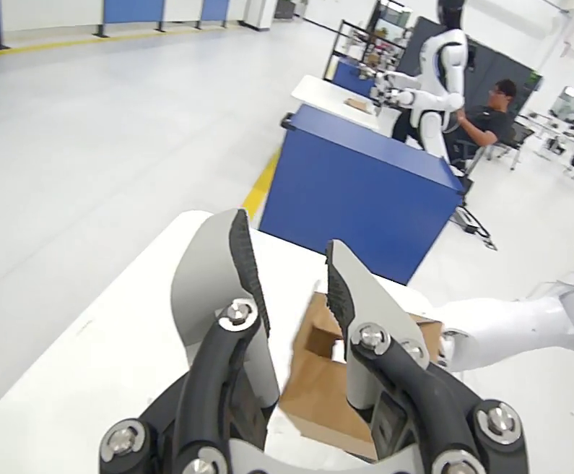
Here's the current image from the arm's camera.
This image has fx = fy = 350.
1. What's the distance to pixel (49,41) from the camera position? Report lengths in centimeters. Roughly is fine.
347 cm
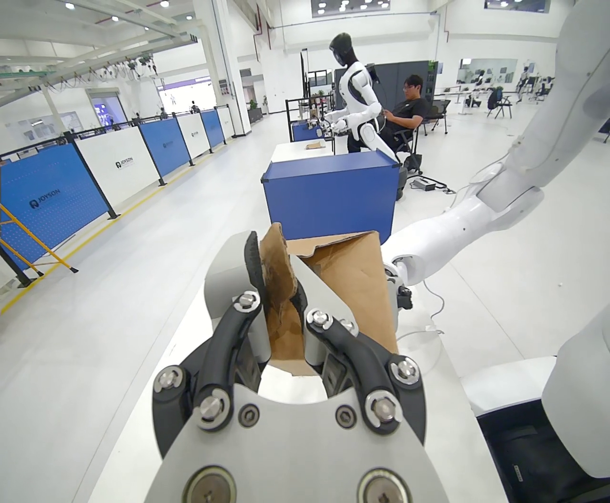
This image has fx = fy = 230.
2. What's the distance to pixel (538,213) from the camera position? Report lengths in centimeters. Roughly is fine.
201 cm
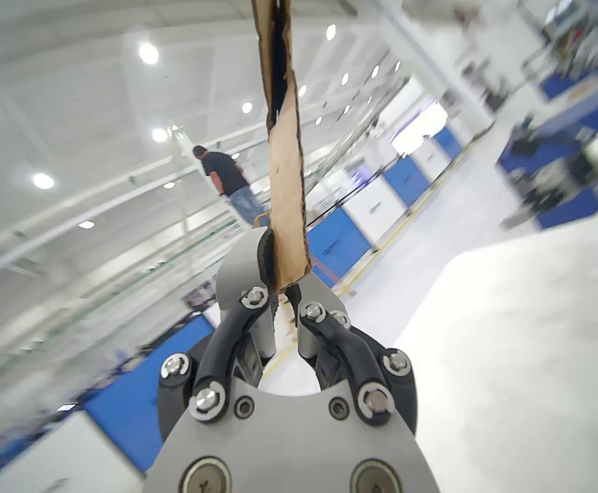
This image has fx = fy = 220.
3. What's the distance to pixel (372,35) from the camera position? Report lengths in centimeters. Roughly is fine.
573 cm
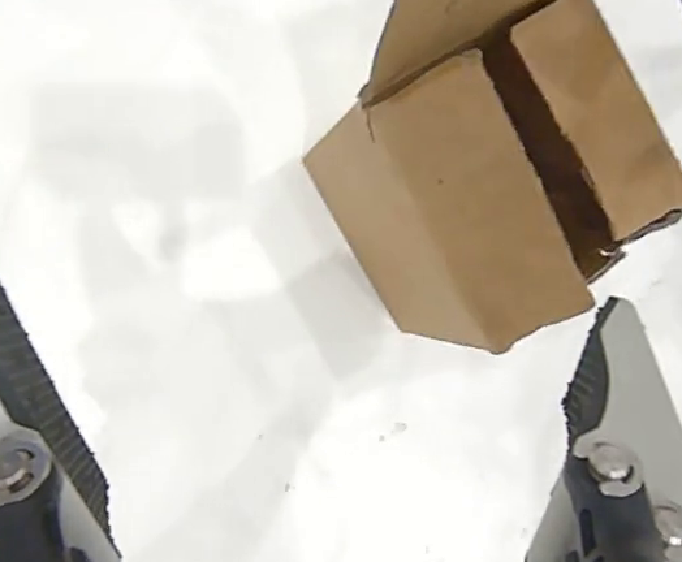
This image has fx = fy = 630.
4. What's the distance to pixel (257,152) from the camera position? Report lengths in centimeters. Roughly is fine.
24 cm
